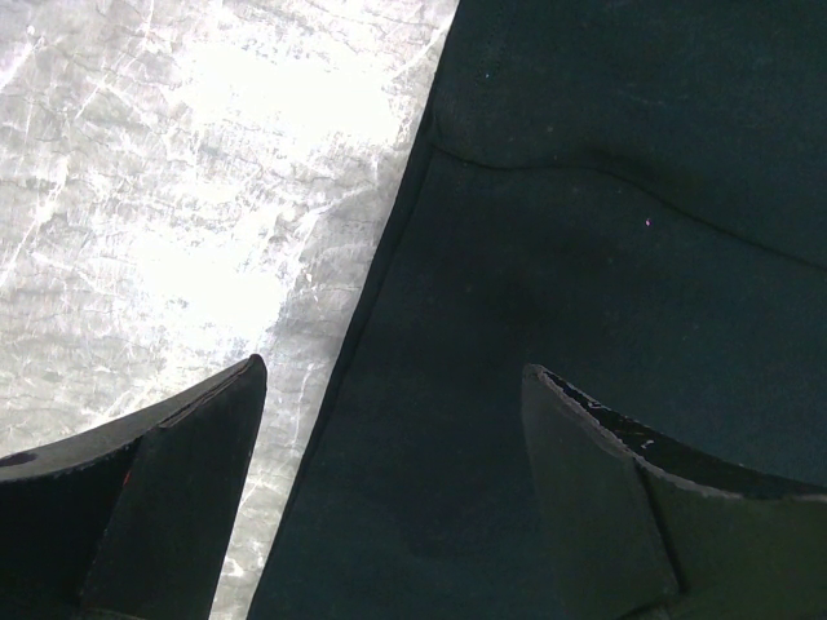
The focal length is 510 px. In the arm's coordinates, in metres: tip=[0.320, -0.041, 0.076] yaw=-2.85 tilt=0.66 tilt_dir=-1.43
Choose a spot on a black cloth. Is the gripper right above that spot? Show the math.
Black cloth: pixel (607, 220)
Going straight down, the gripper lands at: (381, 320)
Error right in the image ≈ 0.093 m
Error up in the image ≈ 0.042 m
Image right, in the arm's axes = (cos(yaw), sin(yaw)) = (cos(-2.85), sin(-2.85)) = (-0.958, -0.287)
Image up, in the arm's axes = (-sin(yaw), cos(yaw)) = (0.287, -0.958)
Move = error right * image right + error up * image up = 0.093 * (-0.958, -0.287) + 0.042 * (0.287, -0.958) = (-0.077, -0.067) m
New position = tip + move = (0.320, -0.041) + (-0.077, -0.067) = (0.243, -0.108) m
Length of the move = sqrt((-0.077)^2 + (-0.067)^2) = 0.102 m
Lined up (within 0.02 m)? 0.102 >= 0.02, so no
